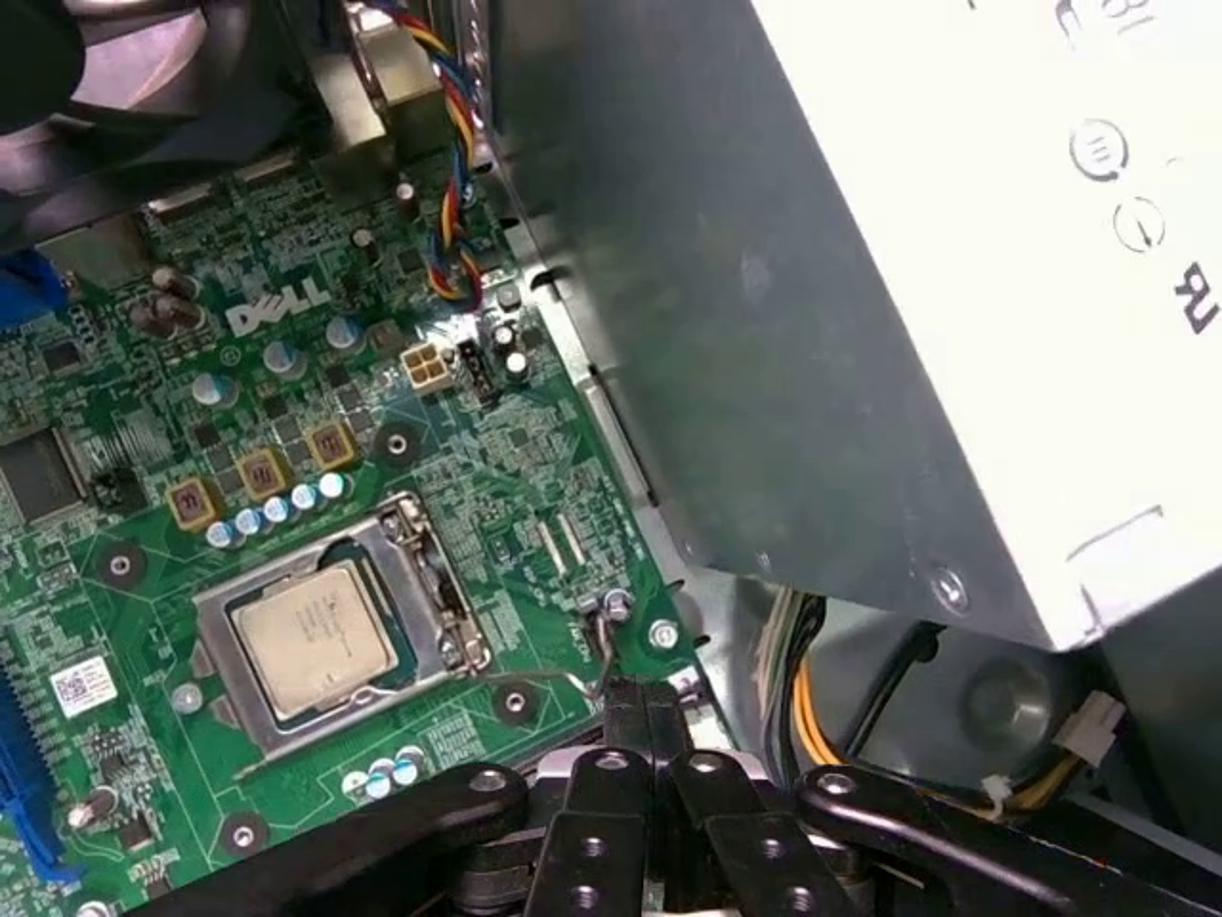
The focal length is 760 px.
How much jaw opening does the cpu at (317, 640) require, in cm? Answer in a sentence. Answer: The breadth of the cpu at (317, 640) is about 3.3 cm.
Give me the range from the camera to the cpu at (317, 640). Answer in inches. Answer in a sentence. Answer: Looking through the camera, the cpu at (317, 640) is about 7.5 in away.
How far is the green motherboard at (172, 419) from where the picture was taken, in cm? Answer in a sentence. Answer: The green motherboard at (172, 419) sits 19.5 cm from the camera.
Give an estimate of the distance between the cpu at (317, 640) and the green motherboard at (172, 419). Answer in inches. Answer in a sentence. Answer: The cpu at (317, 640) and the green motherboard at (172, 419) are 2.7 in apart.
